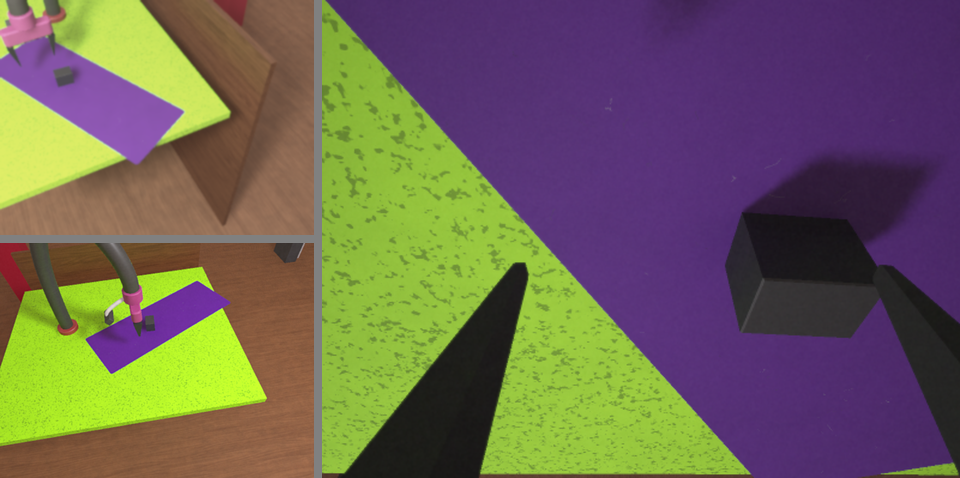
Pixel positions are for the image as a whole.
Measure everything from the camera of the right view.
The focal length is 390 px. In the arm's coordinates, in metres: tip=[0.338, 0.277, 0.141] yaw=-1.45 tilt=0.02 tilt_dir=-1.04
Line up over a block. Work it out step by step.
Block: at (800, 276)
Going straight down, the gripper lands at: (681, 151)
Error right in the image ≈ 0.047 m
Error up in the image ≈ -0.036 m
Image right, in the arm's axes = (cos(yaw), sin(yaw)) = (cos(-1.45), sin(-1.45)) = (0.121, -0.993)
Image up, in the arm's axes = (-sin(yaw), cos(yaw)) = (0.993, 0.121)
Move = error right * image right + error up * image up = 0.047 * (0.121, -0.993) + (-0.036) * (0.993, 0.121) = (-0.030, -0.051) m
Goal = tip + move = (0.338, 0.277) + (-0.030, -0.051) = (0.308, 0.226) m
Distance to move = sqrt((-0.030)^2 + (-0.051)^2) = 0.059 m
Lined up before the move (within 0.02 m)? 0.059 >= 0.02, so no
